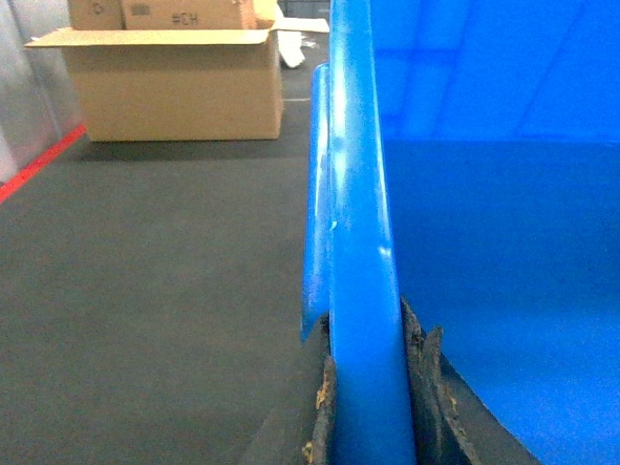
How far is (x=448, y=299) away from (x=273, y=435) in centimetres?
21.3

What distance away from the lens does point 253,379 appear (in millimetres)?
447

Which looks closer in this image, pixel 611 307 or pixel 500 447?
pixel 500 447

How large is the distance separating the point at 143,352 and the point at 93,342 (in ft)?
0.213

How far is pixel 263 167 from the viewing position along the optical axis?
0.909 meters

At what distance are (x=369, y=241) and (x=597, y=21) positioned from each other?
9.46 inches

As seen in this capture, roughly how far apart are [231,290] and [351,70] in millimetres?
474

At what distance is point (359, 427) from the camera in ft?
0.252

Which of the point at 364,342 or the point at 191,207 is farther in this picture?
the point at 191,207

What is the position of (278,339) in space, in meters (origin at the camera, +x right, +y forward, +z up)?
(-0.036, 0.495, -0.124)

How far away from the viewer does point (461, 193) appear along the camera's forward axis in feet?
0.965

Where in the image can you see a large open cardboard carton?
[173,83]

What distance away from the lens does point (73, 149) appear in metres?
1.016

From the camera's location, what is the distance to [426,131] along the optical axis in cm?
31.2

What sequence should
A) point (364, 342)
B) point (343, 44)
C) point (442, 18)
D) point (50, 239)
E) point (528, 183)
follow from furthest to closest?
point (50, 239) > point (528, 183) > point (442, 18) > point (343, 44) > point (364, 342)

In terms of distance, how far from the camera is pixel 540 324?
247mm

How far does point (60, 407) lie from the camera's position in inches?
16.87

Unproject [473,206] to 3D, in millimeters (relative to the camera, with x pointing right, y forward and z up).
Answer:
(113, 290, 18)
